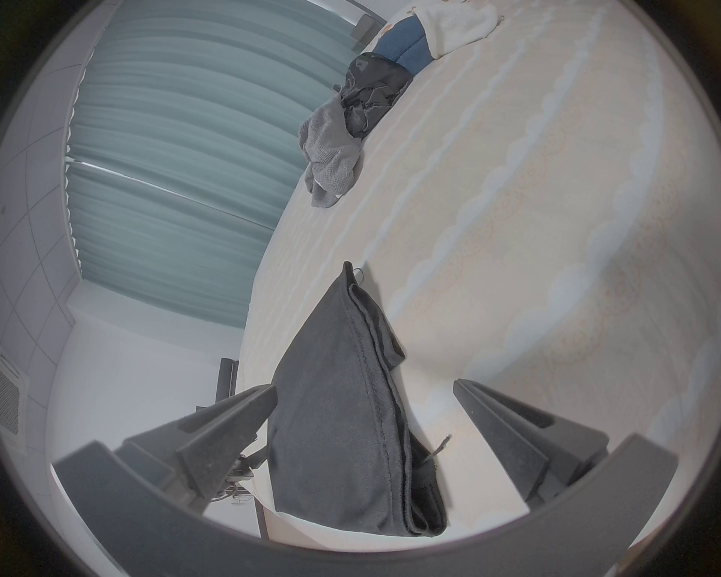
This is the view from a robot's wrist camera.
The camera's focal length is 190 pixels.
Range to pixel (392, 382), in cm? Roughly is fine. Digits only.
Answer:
12
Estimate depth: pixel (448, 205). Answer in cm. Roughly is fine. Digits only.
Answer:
13
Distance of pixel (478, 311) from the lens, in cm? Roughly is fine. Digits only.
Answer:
9
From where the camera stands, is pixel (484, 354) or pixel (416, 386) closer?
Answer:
pixel (484, 354)
